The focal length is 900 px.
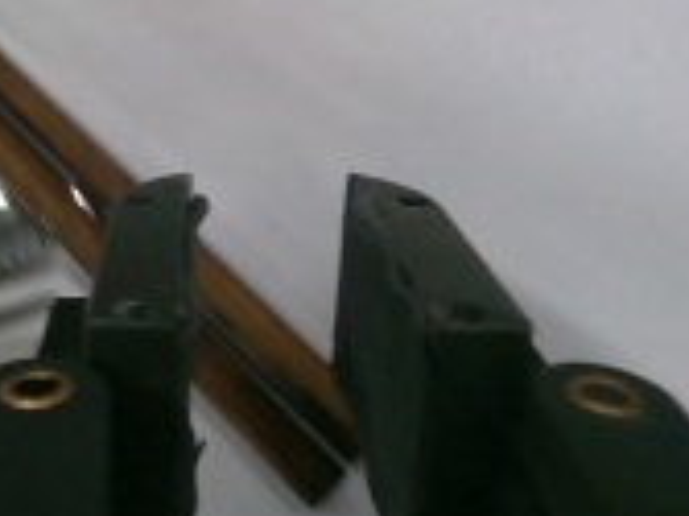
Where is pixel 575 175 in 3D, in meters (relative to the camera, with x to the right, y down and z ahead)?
(0.038, -0.014, 0.160)

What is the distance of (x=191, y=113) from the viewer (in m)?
0.15

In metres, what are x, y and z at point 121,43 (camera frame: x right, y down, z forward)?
(-0.039, -0.038, 0.151)

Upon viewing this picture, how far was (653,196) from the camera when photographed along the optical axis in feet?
0.53

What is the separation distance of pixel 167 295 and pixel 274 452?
0.197ft

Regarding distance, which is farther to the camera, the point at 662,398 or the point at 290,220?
the point at 290,220

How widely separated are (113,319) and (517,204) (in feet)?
0.32

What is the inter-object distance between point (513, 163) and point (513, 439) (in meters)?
0.09

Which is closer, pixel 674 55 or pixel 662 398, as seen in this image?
pixel 662 398

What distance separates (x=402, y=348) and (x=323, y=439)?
0.05 metres

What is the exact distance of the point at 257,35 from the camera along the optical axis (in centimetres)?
15.7

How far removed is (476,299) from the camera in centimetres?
7.8

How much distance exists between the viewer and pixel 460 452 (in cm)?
7.6

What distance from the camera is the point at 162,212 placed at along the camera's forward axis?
3.47 inches

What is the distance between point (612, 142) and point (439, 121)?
3.0cm

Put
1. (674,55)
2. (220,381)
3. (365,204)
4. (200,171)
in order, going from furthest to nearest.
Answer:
1. (674,55)
2. (200,171)
3. (220,381)
4. (365,204)

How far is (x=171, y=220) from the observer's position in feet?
0.28

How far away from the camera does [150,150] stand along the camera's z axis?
0.15 m

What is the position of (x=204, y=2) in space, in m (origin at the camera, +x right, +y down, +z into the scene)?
(-0.025, -0.046, 0.157)

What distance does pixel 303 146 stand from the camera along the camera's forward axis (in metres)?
0.15

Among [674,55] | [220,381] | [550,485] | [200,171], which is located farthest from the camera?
[674,55]

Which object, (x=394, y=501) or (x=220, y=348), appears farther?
(x=220, y=348)

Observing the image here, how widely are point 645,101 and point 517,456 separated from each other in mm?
108
